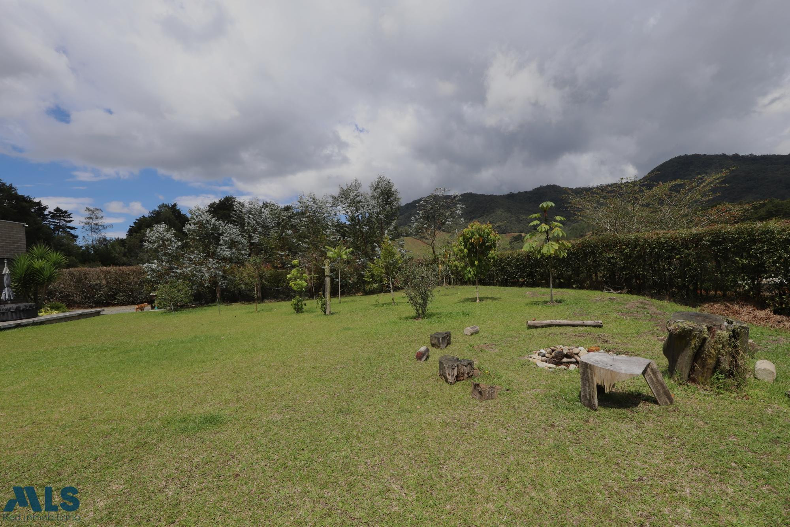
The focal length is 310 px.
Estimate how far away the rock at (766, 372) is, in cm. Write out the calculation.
Edges: (765, 359), (765, 381)
Real span ≈ 27.1 cm
Apparent span = 381 − 359 = 22 px
Depth = focal length × real span / apparent span = 310 × 27.1 / 22 = 381.9 cm
